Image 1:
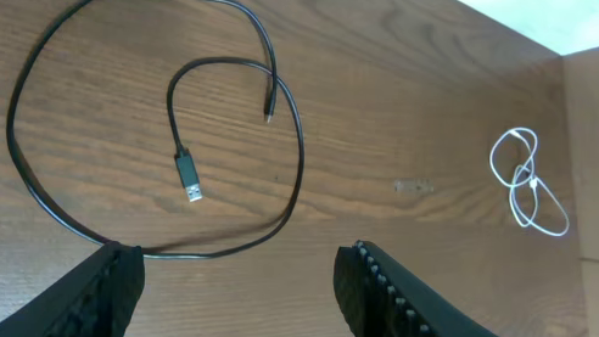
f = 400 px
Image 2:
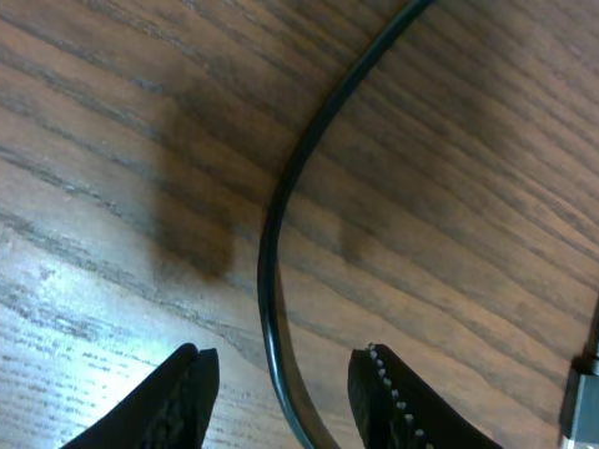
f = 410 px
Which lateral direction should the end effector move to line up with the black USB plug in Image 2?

Right.

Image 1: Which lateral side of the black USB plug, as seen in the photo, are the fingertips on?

Right.

